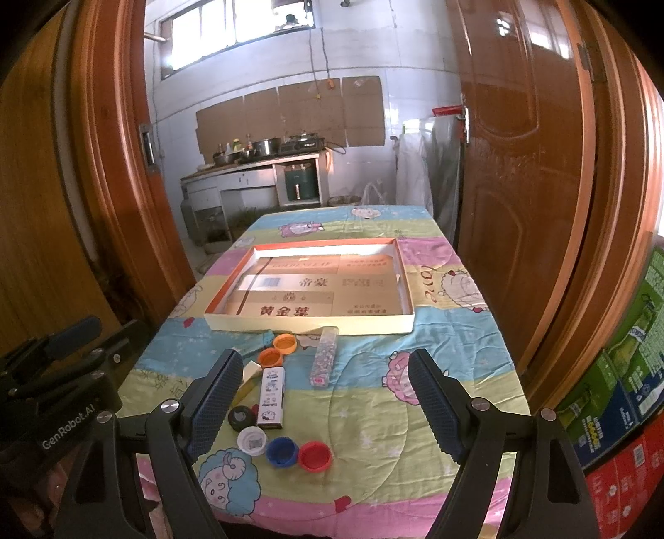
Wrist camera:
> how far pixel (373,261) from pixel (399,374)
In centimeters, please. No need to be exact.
roughly 25 cm
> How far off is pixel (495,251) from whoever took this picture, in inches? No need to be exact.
roughly 30 in
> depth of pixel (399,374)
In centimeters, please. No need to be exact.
roughly 27 cm
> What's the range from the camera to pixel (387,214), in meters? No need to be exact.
roughly 0.71 m
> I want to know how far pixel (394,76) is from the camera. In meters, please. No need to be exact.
roughly 1.58 m
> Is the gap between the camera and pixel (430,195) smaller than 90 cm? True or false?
false
